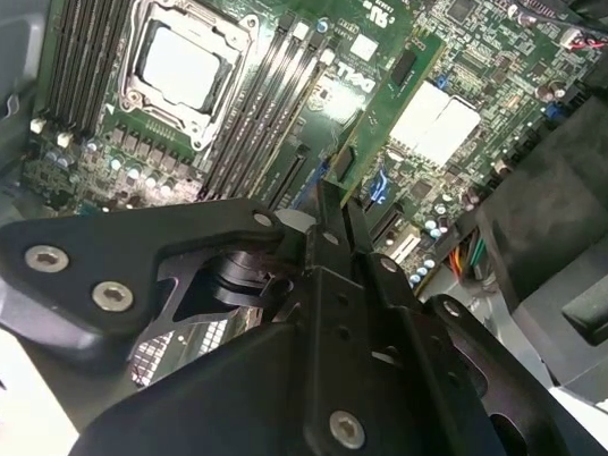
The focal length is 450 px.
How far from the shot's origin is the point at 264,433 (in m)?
0.07

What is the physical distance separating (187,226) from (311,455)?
0.06 meters

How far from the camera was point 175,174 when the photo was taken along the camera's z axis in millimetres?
341

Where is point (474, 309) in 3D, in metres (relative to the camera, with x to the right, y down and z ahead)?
(0.113, 0.053, 0.296)

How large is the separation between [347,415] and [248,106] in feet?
0.86

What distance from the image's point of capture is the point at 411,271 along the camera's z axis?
358 mm

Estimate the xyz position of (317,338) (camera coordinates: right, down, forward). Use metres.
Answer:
(0.002, 0.020, 0.081)

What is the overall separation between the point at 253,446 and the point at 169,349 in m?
0.29

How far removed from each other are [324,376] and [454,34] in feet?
0.82

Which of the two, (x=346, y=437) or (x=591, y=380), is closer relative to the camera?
(x=346, y=437)

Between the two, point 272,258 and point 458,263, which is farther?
point 458,263

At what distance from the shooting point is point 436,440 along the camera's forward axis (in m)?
0.07

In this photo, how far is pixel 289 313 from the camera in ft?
0.33

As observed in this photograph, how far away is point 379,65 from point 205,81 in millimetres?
111

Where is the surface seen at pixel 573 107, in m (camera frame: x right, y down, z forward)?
(0.161, -0.072, 0.267)

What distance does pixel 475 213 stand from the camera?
0.31 metres

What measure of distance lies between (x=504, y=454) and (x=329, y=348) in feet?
0.11

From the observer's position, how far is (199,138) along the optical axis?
0.32 metres

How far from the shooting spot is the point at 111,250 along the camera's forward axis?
82 millimetres

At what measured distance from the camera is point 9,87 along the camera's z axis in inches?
11.65

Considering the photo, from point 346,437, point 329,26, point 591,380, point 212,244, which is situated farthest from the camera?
point 329,26

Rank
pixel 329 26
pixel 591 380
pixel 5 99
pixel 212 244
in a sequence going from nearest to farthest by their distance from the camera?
pixel 212 244
pixel 591 380
pixel 329 26
pixel 5 99

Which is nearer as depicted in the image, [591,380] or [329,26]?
[591,380]
